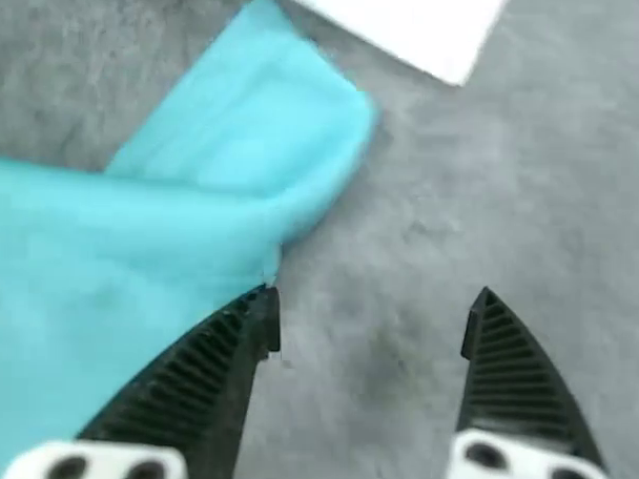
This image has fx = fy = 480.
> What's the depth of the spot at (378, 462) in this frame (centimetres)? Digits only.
18.2
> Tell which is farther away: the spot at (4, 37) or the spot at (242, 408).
spot at (4, 37)
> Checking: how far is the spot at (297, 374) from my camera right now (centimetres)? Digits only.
17.3
